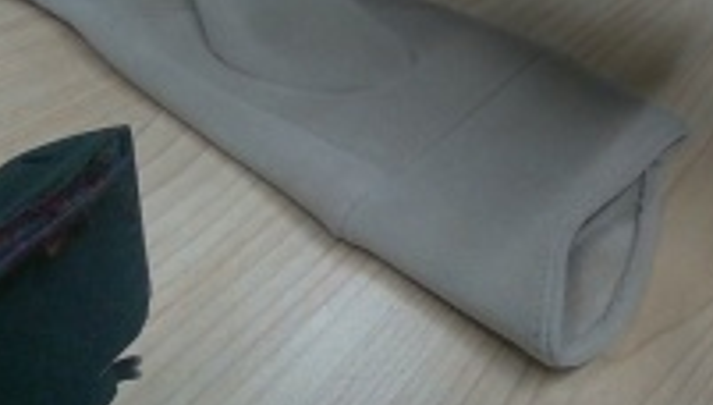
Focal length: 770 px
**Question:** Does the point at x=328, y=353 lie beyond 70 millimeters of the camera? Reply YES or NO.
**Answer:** YES

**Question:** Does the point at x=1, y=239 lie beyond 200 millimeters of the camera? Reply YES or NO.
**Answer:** NO

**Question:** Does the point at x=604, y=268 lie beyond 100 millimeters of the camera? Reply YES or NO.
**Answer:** YES

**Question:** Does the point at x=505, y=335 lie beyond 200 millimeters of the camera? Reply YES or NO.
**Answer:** NO

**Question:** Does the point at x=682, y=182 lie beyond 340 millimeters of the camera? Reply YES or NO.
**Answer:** NO

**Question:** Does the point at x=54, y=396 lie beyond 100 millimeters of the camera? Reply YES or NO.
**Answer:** NO

